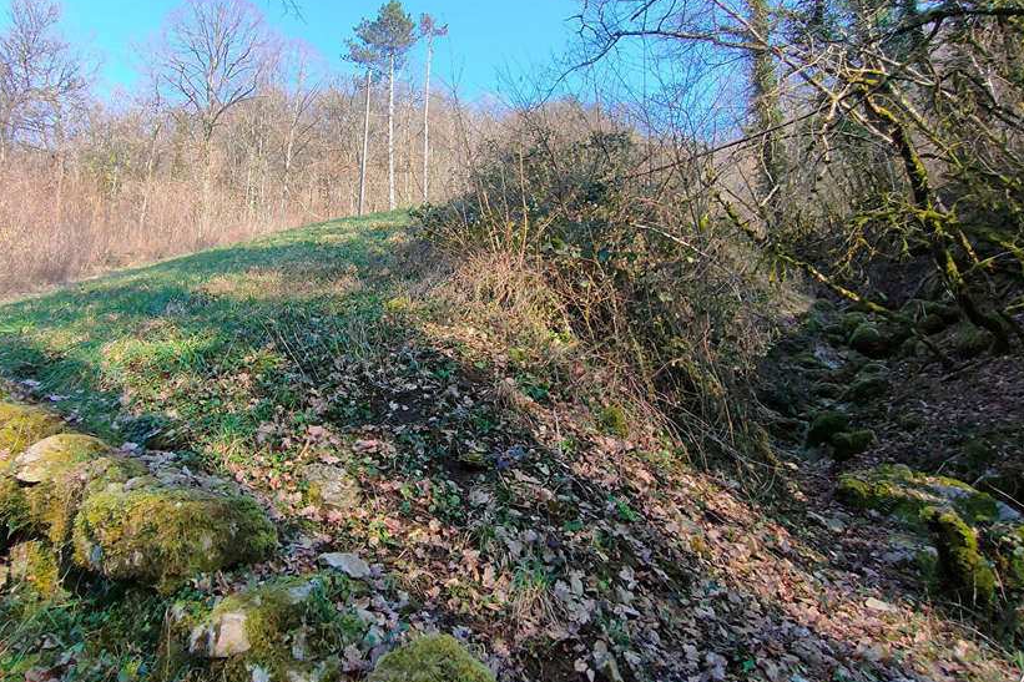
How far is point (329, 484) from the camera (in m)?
3.289
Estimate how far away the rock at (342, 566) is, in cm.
269.1
